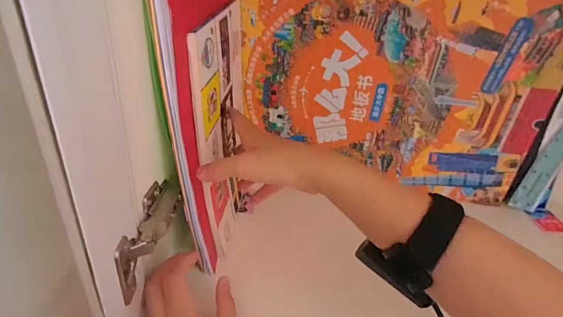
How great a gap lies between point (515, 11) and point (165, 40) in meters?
0.39

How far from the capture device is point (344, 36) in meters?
0.45

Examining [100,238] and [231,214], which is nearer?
[100,238]

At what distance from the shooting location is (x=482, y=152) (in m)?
0.51

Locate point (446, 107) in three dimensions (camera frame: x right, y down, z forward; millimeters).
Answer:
(217, -69, 486)

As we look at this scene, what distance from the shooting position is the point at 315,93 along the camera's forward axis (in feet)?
1.64

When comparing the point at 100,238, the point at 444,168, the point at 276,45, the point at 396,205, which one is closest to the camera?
the point at 100,238

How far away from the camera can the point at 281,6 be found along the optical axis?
1.453 ft

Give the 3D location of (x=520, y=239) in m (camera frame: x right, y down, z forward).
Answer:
(0.333, 0.112, 0.529)

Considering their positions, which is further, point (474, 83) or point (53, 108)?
point (474, 83)

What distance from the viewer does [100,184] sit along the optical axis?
22.7cm

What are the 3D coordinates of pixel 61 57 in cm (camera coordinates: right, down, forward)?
(-10.8, -4.9, 16.8)

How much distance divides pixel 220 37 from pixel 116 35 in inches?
5.52

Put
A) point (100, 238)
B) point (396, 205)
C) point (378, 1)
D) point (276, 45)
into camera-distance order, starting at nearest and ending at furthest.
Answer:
point (100, 238) < point (396, 205) < point (378, 1) < point (276, 45)

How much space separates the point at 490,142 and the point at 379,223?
314mm

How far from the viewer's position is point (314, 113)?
518 mm

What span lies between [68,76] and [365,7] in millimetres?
360

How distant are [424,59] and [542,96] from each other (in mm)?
150

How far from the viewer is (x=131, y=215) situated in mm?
287

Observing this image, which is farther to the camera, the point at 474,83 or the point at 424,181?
the point at 424,181

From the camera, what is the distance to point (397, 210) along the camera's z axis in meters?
0.27

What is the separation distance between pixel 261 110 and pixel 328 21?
156 millimetres

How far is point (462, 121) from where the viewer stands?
1.619ft
